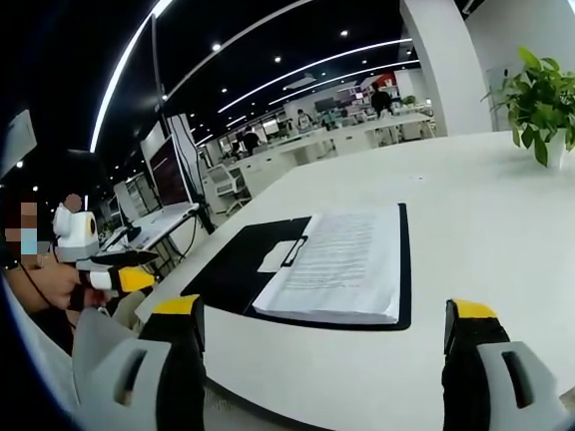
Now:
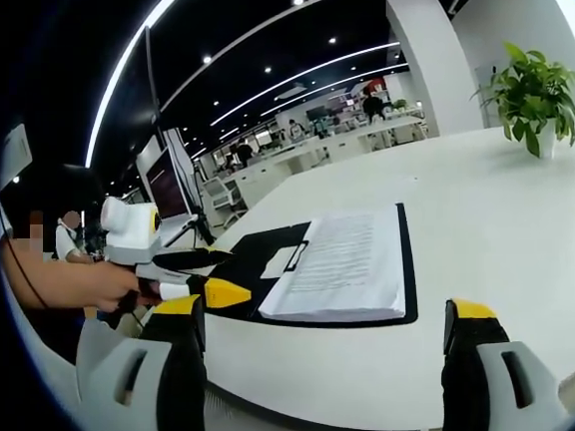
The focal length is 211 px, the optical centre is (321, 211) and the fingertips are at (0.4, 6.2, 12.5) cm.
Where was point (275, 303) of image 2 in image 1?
[269, 299]
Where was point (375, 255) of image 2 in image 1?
[373, 257]
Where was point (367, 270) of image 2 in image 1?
[364, 272]
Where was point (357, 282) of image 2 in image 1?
[353, 284]
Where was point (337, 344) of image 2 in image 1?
[331, 345]
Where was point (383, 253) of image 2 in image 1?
[381, 255]
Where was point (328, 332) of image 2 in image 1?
[323, 332]
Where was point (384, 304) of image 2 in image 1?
[378, 309]
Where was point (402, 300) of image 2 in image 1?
[396, 306]
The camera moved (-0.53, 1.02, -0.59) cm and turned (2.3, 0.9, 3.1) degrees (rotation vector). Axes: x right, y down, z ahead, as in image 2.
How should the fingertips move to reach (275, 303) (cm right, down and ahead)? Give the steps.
In image 1: (269, 299)
Lens distortion: small
With the camera's turn undone = (269, 299) rotated by (-2.3, -0.9, -3.1) degrees = (270, 312)
Disparity in y = 312 - 303 = 9 px, too small to triangulate
Depth ~ 30.5 cm
Right of the camera ~ -7.3 cm
Down from the camera ~ 14.6 cm
Offset = (right, down, depth) - fingertips = (-7.3, 14.6, 30.5) - (0.4, 6.2, 12.5) = (-7.7, 8.4, 18.0) cm
If I closed now, would that point be between the fingertips? no
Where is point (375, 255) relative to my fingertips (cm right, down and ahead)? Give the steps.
In image 1: (373, 257)
Lens distortion: small
With the camera's turn undone = (373, 257) rotated by (-2.3, -0.9, -3.1) degrees = (373, 263)
Disparity in y = 263 - 255 = 8 px, too small to triangulate
Depth ~ 32.4 cm
Right of the camera ~ 8.7 cm
Down from the camera ~ 7.1 cm
Offset = (right, down, depth) - fingertips = (8.7, 7.1, 32.4) - (0.4, 6.2, 12.5) = (8.3, 0.9, 19.9) cm
If I closed now, would that point be between the fingertips? no
